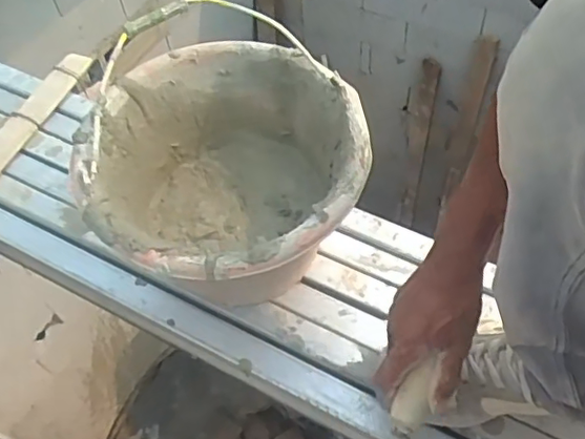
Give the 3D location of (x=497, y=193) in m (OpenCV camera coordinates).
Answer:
(0.165, -0.021, 0.474)

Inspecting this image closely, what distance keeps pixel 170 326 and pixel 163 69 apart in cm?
28.9

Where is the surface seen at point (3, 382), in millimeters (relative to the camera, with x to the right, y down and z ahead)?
(-1149, 644, 2577)

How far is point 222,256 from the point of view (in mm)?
520

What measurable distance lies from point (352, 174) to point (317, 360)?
224 millimetres

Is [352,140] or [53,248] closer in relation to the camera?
[352,140]

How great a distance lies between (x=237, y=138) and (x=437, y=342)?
369 millimetres

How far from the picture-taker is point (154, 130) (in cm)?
69.6

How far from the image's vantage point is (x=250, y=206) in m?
0.711

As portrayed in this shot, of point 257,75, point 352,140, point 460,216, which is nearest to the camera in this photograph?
point 460,216

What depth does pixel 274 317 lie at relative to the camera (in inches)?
27.66

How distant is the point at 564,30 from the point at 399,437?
1.241 ft

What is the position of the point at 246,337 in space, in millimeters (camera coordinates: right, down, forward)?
(-49, 129, 687)

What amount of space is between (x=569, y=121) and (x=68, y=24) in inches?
83.45

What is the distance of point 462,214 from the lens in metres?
0.498

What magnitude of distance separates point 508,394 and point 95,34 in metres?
2.056

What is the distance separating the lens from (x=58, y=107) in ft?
2.923

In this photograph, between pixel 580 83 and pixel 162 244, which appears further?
pixel 162 244

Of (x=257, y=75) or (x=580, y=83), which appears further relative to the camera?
(x=257, y=75)

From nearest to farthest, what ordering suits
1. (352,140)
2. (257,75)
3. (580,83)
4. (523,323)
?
(580,83) < (523,323) < (352,140) < (257,75)

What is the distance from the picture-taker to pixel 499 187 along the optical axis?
1.548ft

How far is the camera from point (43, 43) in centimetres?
199.4

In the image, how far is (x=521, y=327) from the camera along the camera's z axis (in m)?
0.448
